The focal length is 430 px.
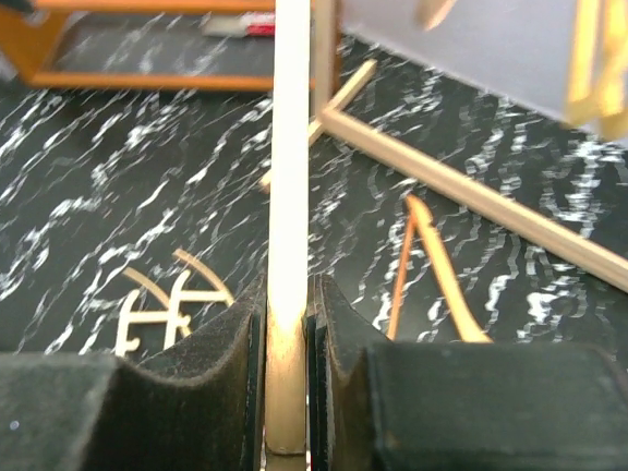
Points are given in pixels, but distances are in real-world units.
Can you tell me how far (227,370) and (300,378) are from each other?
0.154 ft

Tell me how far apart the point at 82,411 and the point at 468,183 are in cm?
56.8

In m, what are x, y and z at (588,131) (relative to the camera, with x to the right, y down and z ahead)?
(0.407, -0.154, 0.627)

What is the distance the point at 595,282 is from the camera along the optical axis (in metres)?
0.54

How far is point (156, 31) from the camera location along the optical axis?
2.401ft

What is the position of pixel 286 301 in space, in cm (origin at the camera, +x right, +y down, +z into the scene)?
(-0.7, 1.8, 11.6)

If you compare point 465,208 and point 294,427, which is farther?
point 465,208

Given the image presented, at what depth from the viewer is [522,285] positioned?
0.54 metres

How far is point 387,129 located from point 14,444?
0.65m

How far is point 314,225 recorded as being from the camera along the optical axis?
57.8 centimetres

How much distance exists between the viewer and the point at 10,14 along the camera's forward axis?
61.0cm

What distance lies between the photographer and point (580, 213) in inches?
22.69

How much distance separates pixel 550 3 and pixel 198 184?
1.699 ft

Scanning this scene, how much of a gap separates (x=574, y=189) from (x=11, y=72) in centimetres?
89.8

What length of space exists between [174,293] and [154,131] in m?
0.27

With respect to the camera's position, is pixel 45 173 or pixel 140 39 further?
pixel 140 39

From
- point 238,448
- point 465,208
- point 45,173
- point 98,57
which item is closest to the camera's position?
point 238,448

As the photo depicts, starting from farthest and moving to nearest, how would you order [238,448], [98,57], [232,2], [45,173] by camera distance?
[98,57] > [45,173] > [232,2] > [238,448]

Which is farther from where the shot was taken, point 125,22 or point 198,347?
point 125,22

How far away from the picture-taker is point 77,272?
55.8 cm

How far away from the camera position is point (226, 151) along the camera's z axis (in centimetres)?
63.0

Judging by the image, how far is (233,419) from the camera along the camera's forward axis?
0.201 feet

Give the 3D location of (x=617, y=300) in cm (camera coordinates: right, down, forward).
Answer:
(37.8, 8.1, 52.6)
